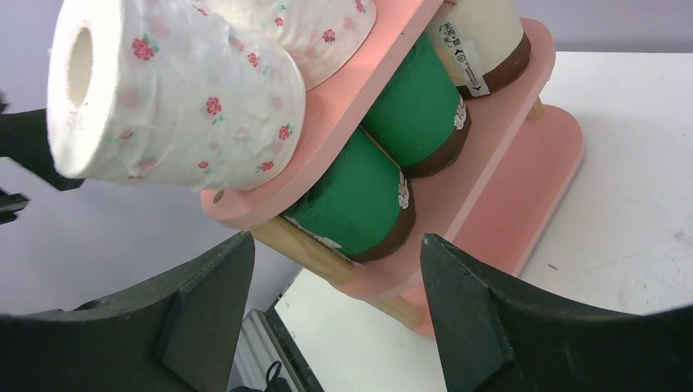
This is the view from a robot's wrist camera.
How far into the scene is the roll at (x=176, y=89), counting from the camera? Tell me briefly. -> Looking through the camera, the roll at (x=176, y=89) is about 0.170 m away.
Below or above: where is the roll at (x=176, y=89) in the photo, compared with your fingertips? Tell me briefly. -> In the photo, the roll at (x=176, y=89) is above the fingertips.
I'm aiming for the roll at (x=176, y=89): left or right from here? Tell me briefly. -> Aligning the TCP with the roll at (x=176, y=89) requires a shift to the left.
